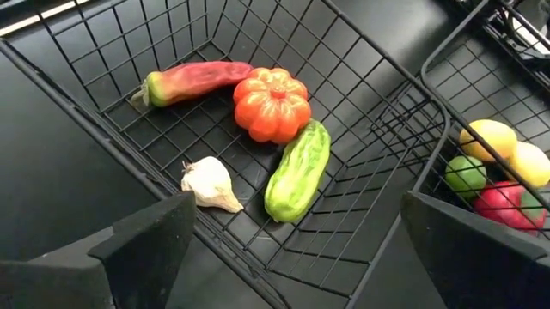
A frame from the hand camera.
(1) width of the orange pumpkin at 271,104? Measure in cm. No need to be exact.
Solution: 7 cm.
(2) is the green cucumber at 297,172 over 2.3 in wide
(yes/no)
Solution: No.
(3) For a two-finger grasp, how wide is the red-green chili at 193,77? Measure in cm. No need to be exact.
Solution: 4 cm.
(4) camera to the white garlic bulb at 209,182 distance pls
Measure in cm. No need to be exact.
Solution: 25 cm.
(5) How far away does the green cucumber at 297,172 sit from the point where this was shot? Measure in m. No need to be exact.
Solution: 0.26 m.
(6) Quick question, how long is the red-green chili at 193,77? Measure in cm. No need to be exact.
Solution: 12 cm.
